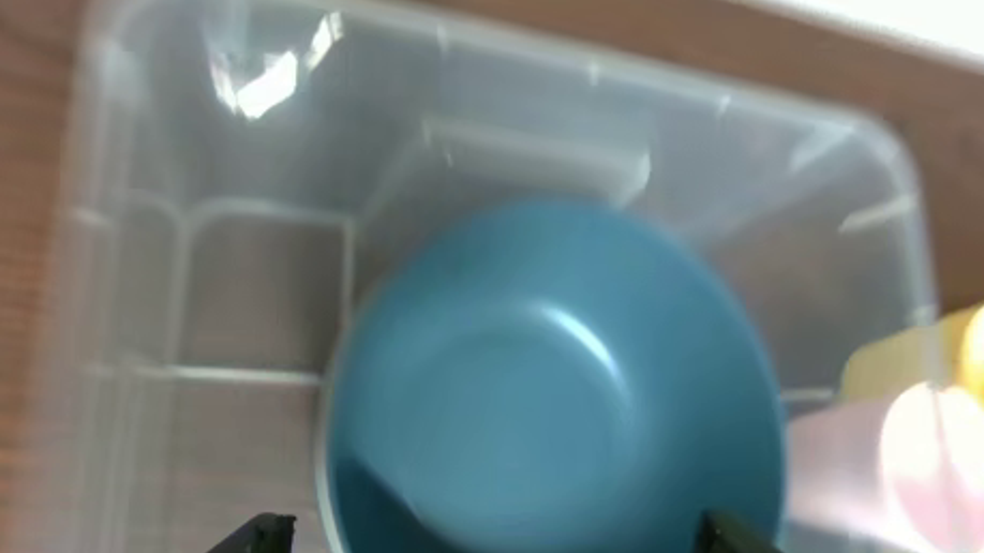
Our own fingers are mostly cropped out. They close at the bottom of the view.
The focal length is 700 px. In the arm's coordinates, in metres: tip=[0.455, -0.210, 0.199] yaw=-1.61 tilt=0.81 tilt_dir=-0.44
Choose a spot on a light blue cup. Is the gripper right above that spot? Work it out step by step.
Light blue cup: at (554, 408)
Spot straight below the gripper: (315, 517)
Offset right in the image ≈ 0.111 m
Offset up in the image ≈ 0.044 m
Image right, in the arm's axes = (cos(yaw), sin(yaw)) = (cos(-1.61), sin(-1.61)) = (-0.039, -0.999)
Image up, in the arm's axes = (-sin(yaw), cos(yaw)) = (0.999, -0.039)
Move = offset right * image right + offset up * image up = 0.111 * (-0.039, -0.999) + 0.044 * (0.999, -0.039) = (0.040, -0.113) m
New position = tip + move = (0.455, -0.210) + (0.040, -0.113) = (0.495, -0.323) m
Distance to move = sqrt(0.040^2 + (-0.113)^2) = 0.120 m
Lined up (within 0.02 m)? 0.120 >= 0.02, so no
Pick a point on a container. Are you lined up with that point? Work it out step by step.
Container: at (311, 116)
Spot straight below the gripper: (315, 517)
Offset right in the image ≈ -0.011 m
Offset up in the image ≈ 0.127 m
Image right, in the arm's axes = (cos(yaw), sin(yaw)) = (cos(-1.61), sin(-1.61)) = (-0.039, -0.999)
Image up, in the arm's axes = (-sin(yaw), cos(yaw)) = (0.999, -0.039)
Move = offset right * image right + offset up * image up = -0.011 * (-0.039, -0.999) + 0.127 * (0.999, -0.039) = (0.127, 0.006) m
New position = tip + move = (0.455, -0.210) + (0.127, 0.006) = (0.582, -0.204) m
Distance to move = sqrt(0.127^2 + 0.006^2) = 0.127 m
Lined up (within 0.02 m)? 0.127 >= 0.02, so no
